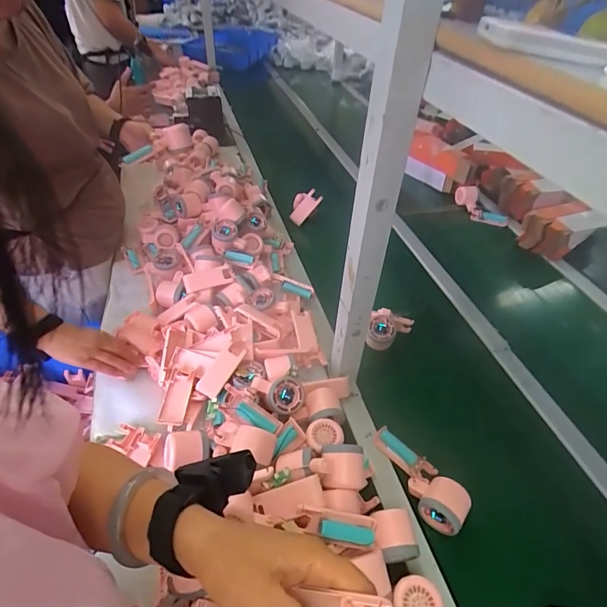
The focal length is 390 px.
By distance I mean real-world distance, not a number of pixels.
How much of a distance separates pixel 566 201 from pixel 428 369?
717 millimetres

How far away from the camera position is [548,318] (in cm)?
101.9

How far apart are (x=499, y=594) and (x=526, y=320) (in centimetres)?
71.2

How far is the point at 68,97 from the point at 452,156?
3.410 ft

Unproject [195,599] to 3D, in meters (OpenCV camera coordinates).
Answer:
(-0.118, 0.324, 0.427)

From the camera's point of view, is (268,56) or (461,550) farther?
(268,56)

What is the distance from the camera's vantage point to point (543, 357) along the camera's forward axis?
1027 mm

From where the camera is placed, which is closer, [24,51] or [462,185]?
[24,51]

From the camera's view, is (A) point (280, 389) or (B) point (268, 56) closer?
(A) point (280, 389)

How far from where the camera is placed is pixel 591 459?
2.100 feet

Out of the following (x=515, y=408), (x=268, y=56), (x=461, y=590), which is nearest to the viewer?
(x=461, y=590)

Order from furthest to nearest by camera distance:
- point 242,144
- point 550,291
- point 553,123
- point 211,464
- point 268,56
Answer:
point 268,56, point 242,144, point 550,291, point 211,464, point 553,123

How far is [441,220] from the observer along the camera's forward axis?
1217 millimetres

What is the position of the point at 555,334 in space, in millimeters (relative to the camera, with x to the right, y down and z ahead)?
(651, 80, 1005)

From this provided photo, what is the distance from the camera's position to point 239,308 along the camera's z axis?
75.0 cm

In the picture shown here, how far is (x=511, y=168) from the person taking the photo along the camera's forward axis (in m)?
1.280

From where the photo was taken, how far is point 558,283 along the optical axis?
1.046 metres

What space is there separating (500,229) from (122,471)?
1164 millimetres

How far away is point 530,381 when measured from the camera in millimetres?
735

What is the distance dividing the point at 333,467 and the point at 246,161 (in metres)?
1.107

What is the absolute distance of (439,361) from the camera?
807 mm

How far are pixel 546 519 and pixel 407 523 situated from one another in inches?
11.35

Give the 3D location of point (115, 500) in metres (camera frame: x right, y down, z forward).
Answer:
(-0.155, 0.163, 0.321)
